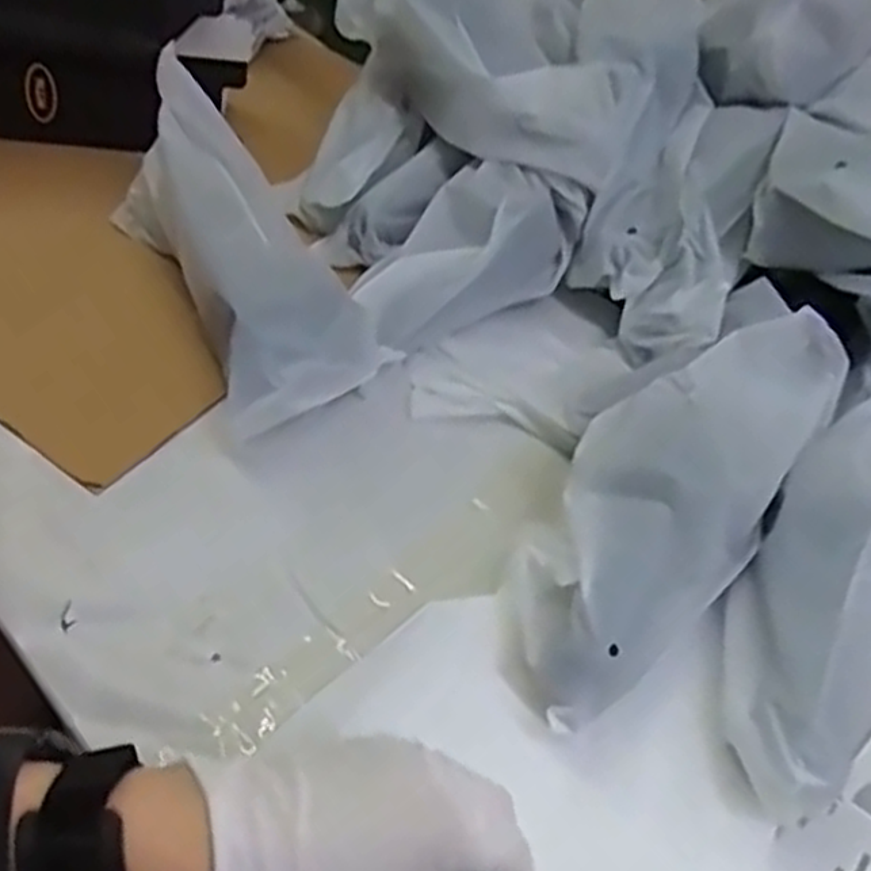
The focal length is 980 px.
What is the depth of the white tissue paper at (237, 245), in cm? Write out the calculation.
Opposite edges: (159, 58), (368, 381)
Actual size ~ 21.0 cm
Size in the image = sqrt((368 - 159)**2 + (381 - 58)**2) = 385 px
Distance = focal length * actual size / size in the image = 980 * 21.0 / 385 = 53.5 cm
